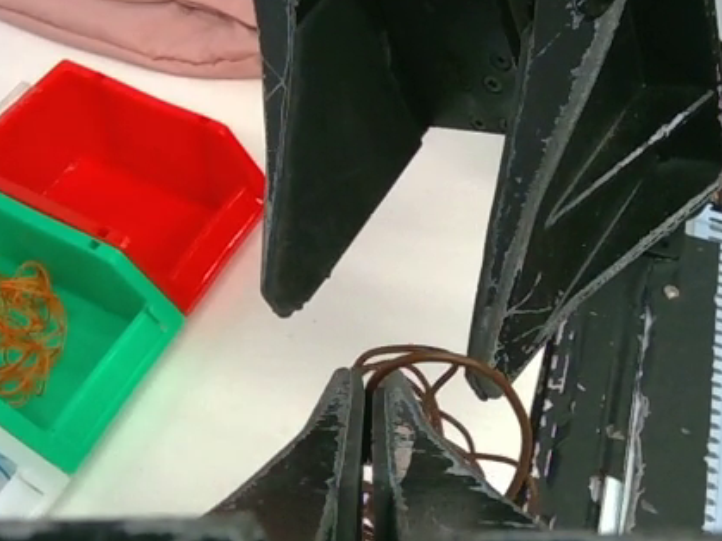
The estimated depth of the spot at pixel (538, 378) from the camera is 0.52m.
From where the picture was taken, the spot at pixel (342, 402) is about 0.12m away.
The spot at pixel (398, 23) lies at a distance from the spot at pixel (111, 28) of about 0.53m.
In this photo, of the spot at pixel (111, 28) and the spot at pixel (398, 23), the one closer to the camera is the spot at pixel (398, 23).
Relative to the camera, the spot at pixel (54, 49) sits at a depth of 0.67m.
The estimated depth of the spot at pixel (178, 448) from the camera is 0.47m.
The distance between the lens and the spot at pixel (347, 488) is 0.09m.
